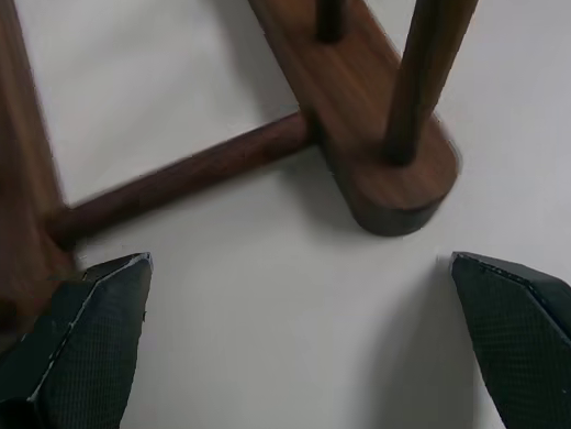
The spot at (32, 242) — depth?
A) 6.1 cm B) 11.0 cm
B) 11.0 cm
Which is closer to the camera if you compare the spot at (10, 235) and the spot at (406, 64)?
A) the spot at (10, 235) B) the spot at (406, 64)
B) the spot at (406, 64)
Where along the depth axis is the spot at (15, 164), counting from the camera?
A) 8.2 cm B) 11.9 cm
B) 11.9 cm
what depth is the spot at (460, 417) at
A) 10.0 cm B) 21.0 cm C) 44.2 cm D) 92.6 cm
A) 10.0 cm
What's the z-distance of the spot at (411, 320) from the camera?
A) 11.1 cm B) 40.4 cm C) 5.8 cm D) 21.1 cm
A) 11.1 cm
